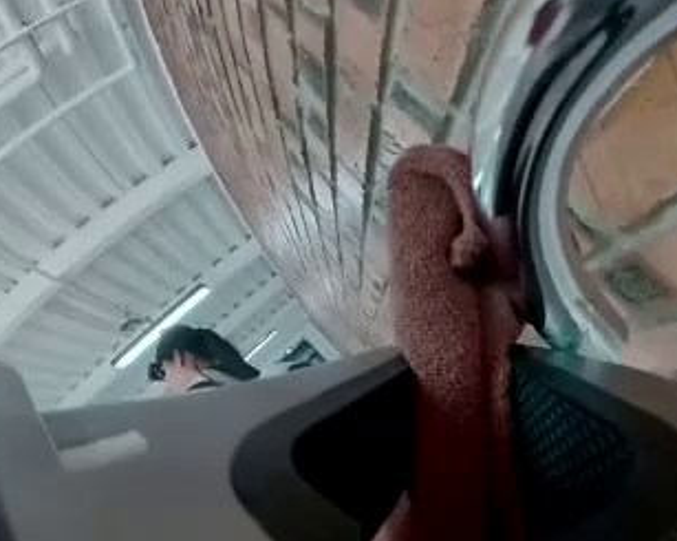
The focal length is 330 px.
nearer the camera, point (547, 480) or point (294, 259) ... Point (547, 480).
nearer the camera, point (656, 414) or the cloth at pixel (439, 290) ... Point (656, 414).
nearer the camera, point (215, 217) or point (382, 365) ... Point (382, 365).
